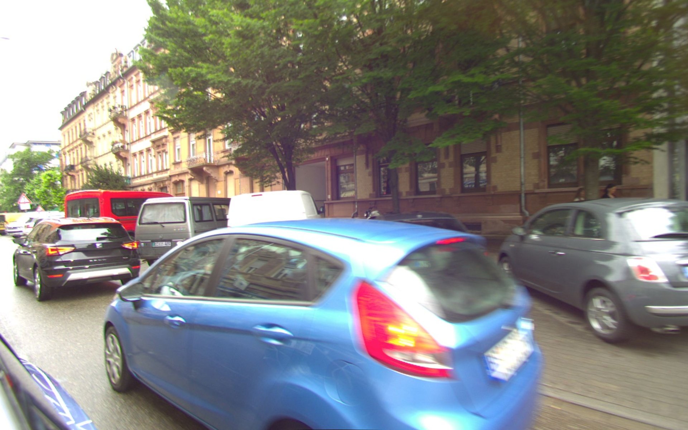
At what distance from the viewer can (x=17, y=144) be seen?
255ft

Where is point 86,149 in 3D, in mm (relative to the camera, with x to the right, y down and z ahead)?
(-35043, -8725, 49698)

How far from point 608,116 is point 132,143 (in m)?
41.1

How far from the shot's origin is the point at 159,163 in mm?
33625

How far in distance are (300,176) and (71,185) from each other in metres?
53.9

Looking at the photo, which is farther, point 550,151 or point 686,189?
point 550,151

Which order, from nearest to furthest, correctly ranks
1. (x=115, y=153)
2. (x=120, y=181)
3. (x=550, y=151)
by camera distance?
(x=550, y=151) < (x=120, y=181) < (x=115, y=153)

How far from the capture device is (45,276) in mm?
6244

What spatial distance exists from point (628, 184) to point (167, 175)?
32045 mm

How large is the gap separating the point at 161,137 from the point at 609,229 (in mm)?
34999

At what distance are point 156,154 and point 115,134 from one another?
480 inches

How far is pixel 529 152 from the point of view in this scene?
12203mm

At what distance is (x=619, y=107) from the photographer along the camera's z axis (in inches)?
255

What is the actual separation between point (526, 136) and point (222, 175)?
1997 centimetres

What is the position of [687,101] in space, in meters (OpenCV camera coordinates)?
(6.13, -1.92, 6.28)

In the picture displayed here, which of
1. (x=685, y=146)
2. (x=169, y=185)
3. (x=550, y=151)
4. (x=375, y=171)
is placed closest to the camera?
(x=685, y=146)

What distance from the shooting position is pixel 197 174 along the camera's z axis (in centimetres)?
2746

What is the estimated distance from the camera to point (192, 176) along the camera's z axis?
27177 mm

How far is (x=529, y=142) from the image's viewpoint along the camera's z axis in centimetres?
1222

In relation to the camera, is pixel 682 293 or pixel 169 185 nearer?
pixel 682 293

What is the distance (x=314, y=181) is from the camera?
22.1 m

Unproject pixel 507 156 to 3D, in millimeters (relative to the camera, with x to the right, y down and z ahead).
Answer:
(5934, -1957, 12567)

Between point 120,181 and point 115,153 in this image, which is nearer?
point 120,181
